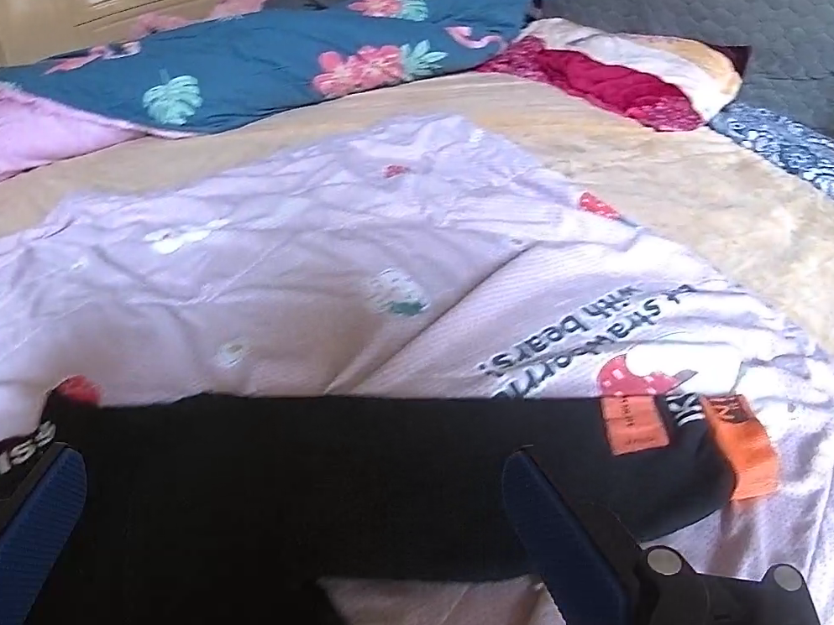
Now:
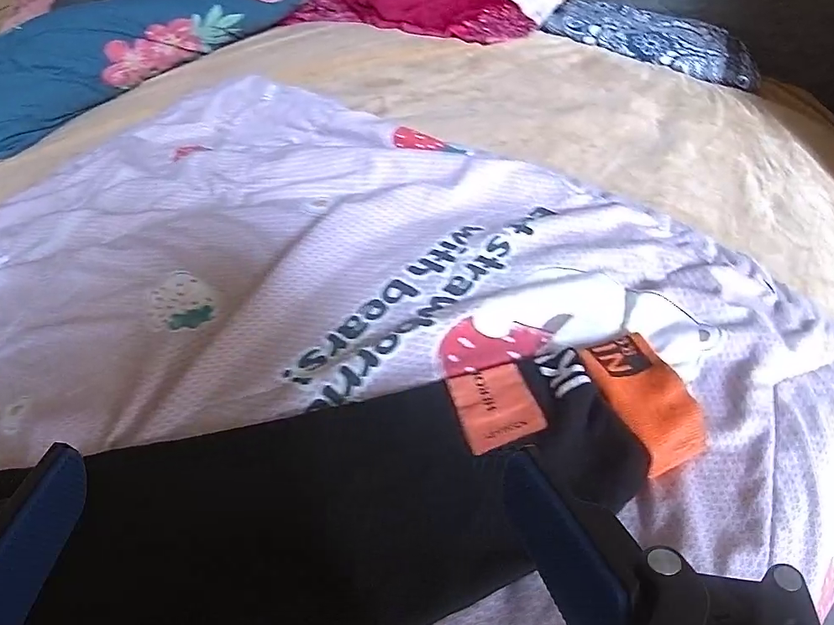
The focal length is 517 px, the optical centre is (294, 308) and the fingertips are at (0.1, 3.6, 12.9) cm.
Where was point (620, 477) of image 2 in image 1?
[713, 492]
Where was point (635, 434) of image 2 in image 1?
[729, 464]
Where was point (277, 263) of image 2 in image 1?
[479, 282]
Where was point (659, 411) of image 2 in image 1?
[748, 452]
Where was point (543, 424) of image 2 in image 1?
[666, 442]
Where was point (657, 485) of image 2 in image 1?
[737, 505]
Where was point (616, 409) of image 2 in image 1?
[718, 443]
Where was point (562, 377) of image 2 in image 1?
[684, 412]
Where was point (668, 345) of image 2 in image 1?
[763, 409]
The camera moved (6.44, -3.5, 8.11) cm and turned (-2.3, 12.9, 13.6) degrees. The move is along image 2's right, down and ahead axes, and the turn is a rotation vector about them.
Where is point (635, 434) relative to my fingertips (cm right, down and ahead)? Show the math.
In image 1: (729, 464)
Lens distortion: too large to triangulate
Depth by eye ≈ 20.3 cm
Right of the camera ≈ 16.4 cm
Down from the camera ≈ 6.0 cm
From the fingertips = (right, down, depth) − fingertips = (16.4, 6.0, 20.3) − (0.1, 3.6, 12.9) = (16.3, 2.4, 7.4) cm
If I closed now, would that point be between the fingertips? no
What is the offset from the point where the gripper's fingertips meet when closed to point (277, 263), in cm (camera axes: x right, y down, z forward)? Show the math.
In image 1: (479, 282)
Lens distortion: too large to triangulate
Depth by eye ≈ 37.2 cm
Right of the camera = (x − centre x) × depth ÷ focal length = (277 − 294) × 37.2 ÷ 517 = -1.2 cm
Down from the camera = (y − centre y) × depth ÷ focal length = (263 − 308) × 37.2 ÷ 517 = -3.2 cm
From the fingertips = (right, down, depth) − fingertips = (-1.2, -3.2, 37.2) − (0.1, 3.6, 12.9) = (-1.3, -6.8, 24.3) cm
If I closed now, would that point be between the fingertips? no
